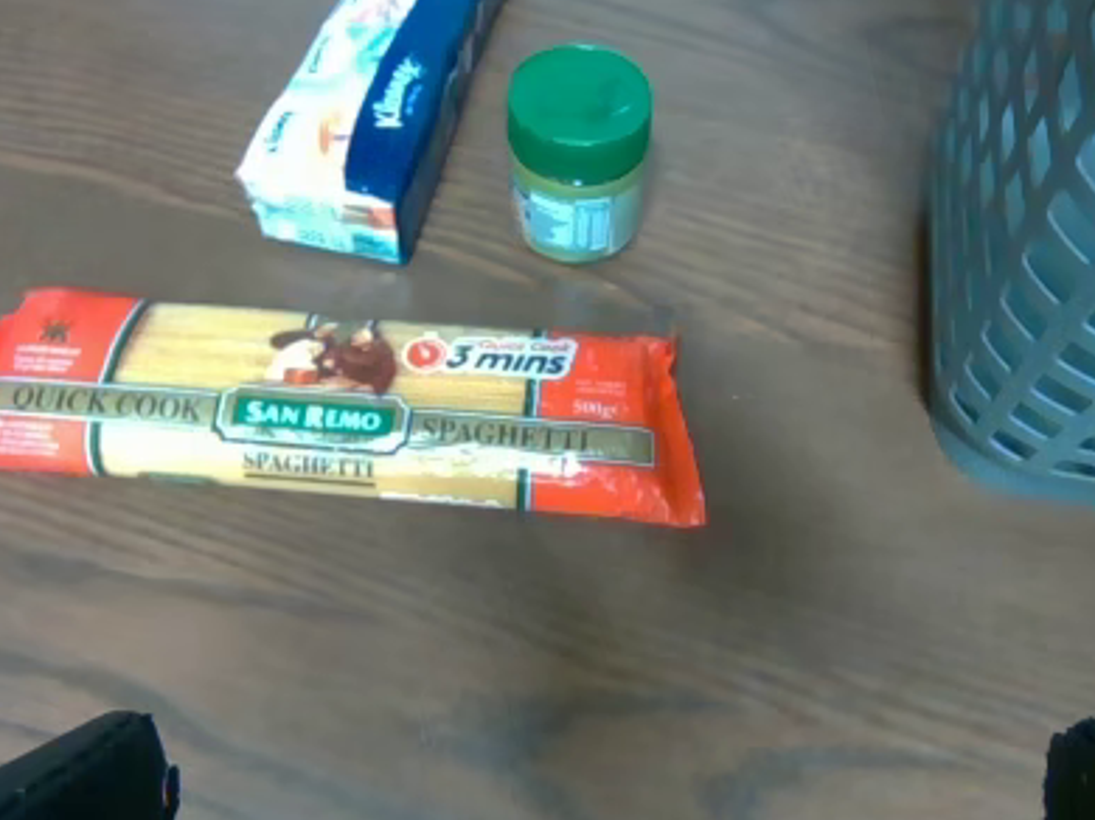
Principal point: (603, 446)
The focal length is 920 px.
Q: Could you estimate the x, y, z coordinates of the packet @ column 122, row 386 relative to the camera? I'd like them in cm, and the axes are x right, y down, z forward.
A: (-20.4, -2.4, 38.3)
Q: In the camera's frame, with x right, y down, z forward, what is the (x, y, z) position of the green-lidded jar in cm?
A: (-1.1, -15.5, 40.4)
